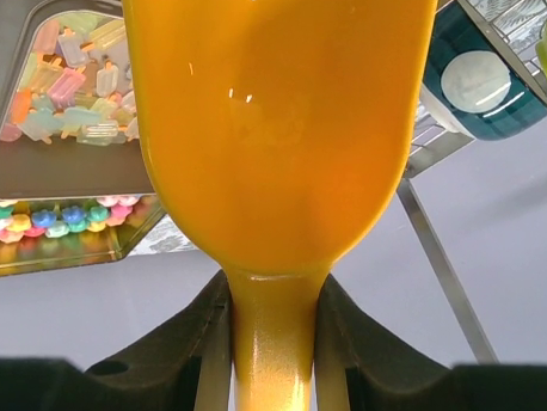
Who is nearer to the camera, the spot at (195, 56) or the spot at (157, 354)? the spot at (157, 354)
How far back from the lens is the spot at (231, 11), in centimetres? ~9.4 centimeters
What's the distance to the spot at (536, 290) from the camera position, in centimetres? ~58.8 centimeters
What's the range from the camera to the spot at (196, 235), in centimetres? ~10.9 centimeters
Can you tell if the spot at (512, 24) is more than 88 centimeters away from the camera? no
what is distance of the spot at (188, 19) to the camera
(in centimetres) ~9.4 centimeters
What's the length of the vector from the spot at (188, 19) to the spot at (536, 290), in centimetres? ~62.3 centimeters
